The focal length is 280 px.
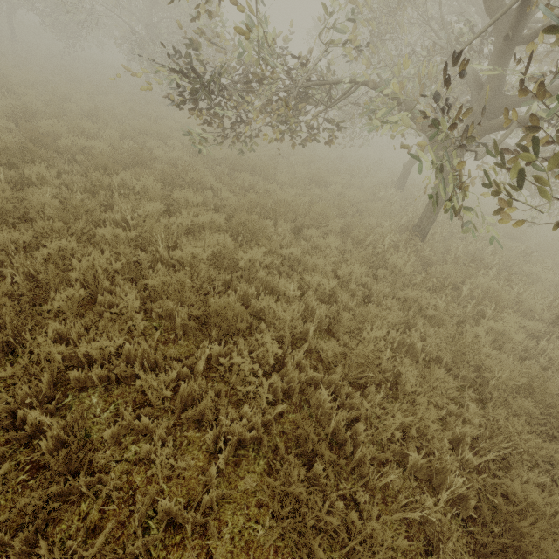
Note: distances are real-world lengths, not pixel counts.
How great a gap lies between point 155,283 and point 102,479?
6.91 feet

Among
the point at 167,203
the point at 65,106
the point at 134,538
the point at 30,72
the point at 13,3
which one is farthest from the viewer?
the point at 13,3

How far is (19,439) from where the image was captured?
2.38m

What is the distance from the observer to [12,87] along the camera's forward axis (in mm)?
10234

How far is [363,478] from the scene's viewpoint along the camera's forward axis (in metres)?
2.82

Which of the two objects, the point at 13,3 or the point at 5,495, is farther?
the point at 13,3

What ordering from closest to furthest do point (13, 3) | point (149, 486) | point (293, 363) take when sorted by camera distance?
point (149, 486) → point (293, 363) → point (13, 3)

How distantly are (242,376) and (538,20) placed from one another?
10.00 metres

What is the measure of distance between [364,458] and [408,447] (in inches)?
23.5

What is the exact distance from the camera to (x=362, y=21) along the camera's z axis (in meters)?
5.05

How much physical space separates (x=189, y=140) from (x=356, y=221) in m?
4.62

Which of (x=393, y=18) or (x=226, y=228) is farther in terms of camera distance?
(x=393, y=18)

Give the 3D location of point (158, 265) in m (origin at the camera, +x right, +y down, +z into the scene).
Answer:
(-1.85, -0.22, 4.28)

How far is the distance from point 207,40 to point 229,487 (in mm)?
8200

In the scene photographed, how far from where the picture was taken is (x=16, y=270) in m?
3.70

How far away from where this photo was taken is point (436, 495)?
2889 millimetres

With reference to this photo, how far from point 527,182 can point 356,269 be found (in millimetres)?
7945

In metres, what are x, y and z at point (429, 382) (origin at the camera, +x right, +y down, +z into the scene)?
(1.92, 1.31, 3.58)

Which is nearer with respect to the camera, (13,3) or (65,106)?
(65,106)

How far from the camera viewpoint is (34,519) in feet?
6.63

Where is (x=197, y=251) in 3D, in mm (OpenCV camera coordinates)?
(-1268, -441, 4340)

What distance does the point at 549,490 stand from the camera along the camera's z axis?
302 centimetres

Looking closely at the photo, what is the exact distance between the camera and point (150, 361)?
125 inches
